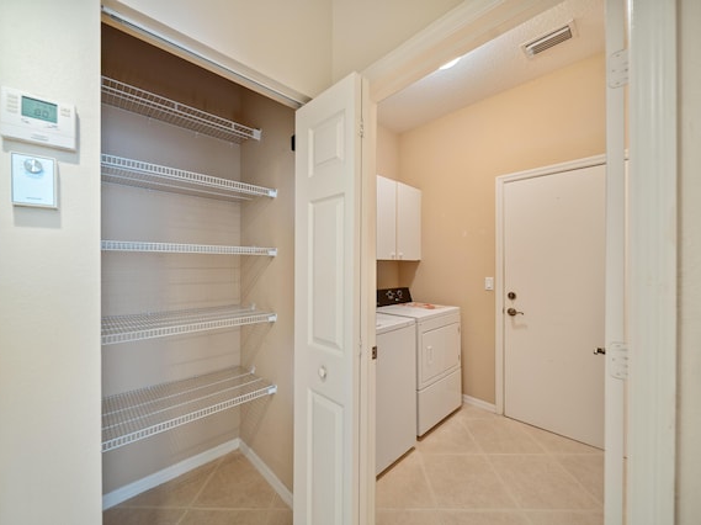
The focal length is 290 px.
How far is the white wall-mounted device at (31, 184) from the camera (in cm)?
76.8
